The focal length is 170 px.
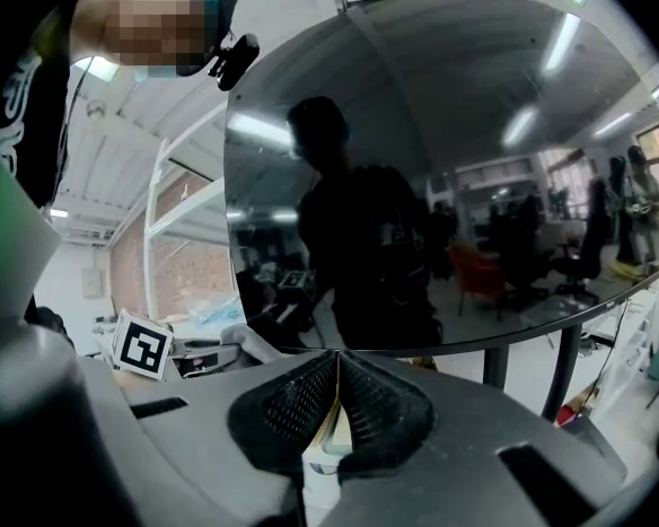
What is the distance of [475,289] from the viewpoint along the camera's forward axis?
0.157 metres

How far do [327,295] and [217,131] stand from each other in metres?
0.895

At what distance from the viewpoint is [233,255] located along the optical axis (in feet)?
1.040

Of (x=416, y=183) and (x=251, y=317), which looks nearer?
(x=416, y=183)

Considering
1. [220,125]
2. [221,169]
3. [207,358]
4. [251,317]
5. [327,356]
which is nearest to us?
[327,356]

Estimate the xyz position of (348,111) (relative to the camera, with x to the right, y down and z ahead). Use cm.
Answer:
(2.4, -22.0, 19.7)

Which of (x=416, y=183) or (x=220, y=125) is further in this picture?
(x=220, y=125)

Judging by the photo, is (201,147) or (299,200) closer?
(299,200)

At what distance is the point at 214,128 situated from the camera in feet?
1.849

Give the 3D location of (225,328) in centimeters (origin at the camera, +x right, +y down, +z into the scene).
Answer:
(-18.2, 11.3, 26.2)

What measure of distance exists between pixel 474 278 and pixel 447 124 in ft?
0.625

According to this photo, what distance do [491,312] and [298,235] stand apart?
0.274m

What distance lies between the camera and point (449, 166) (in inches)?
6.14

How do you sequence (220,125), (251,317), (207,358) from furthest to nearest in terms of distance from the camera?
(220,125)
(251,317)
(207,358)

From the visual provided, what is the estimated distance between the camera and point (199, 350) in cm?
21.8

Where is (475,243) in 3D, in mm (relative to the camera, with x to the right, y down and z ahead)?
(163, -23, 153)

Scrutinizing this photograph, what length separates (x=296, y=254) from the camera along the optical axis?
0.252 m

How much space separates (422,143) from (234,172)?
1.119 ft

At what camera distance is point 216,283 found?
1161mm

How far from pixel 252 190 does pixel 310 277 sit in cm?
19.4

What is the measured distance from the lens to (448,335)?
0.172 m

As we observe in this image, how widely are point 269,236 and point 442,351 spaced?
0.303 metres

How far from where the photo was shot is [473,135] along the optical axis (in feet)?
0.450
